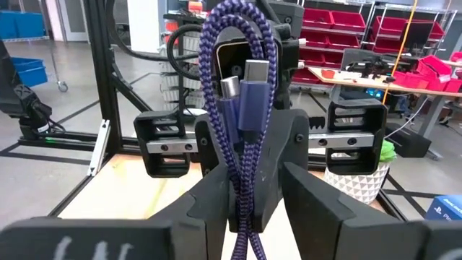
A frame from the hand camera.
Measured from the fingertips in the gripper frame, the blue controller box near (445, 209) lies 27.6 centimetres right, 15.2 centimetres down and 15.9 centimetres forward.
The gap from the gripper tips to the connector near (254, 102) is around 3.9 centimetres.
